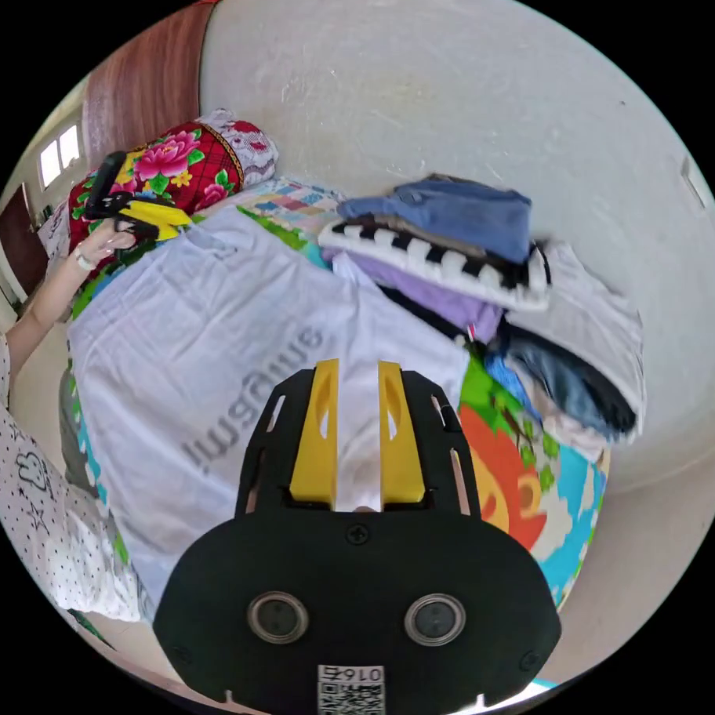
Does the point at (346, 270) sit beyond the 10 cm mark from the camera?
yes
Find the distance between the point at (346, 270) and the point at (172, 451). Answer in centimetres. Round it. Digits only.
35
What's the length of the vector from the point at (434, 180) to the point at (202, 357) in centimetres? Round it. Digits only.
55
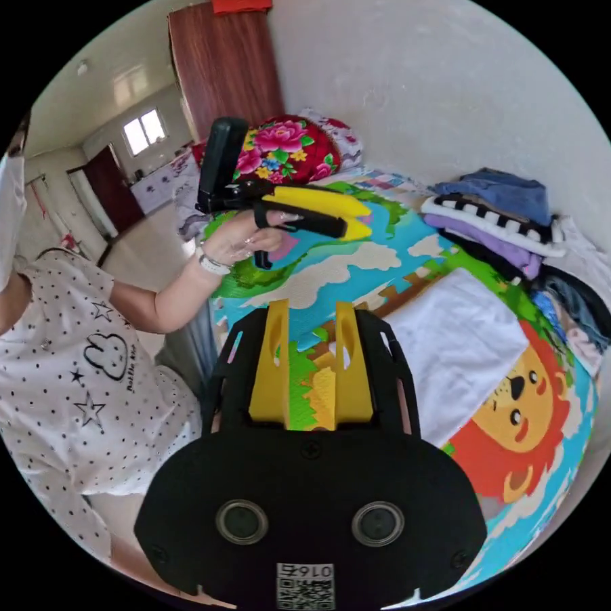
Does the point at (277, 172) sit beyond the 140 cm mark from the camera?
no
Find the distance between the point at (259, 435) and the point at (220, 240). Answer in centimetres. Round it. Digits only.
23
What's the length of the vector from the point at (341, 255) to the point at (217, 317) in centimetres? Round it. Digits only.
28
